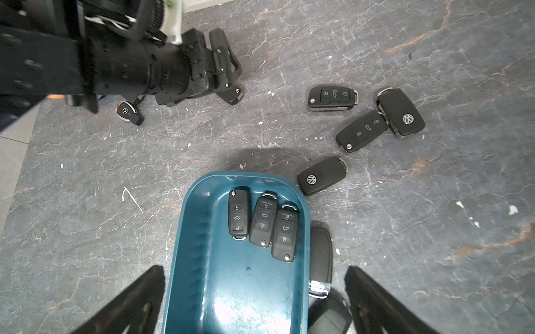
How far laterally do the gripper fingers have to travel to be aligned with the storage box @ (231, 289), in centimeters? left: 3.9cm
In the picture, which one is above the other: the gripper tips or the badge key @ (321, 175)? the badge key @ (321, 175)
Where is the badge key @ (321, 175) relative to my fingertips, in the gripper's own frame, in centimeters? right: 8.7cm; down: 3.7cm; forward: 16.6cm
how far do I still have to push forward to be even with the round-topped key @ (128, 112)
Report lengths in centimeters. around 32.2cm
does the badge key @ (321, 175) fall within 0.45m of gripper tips yes
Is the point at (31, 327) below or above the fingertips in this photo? below
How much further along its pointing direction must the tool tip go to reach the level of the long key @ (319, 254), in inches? around 4.2in
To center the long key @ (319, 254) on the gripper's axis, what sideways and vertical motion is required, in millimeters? right: 78mm; down: 113mm
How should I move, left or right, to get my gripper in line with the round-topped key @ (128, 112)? left
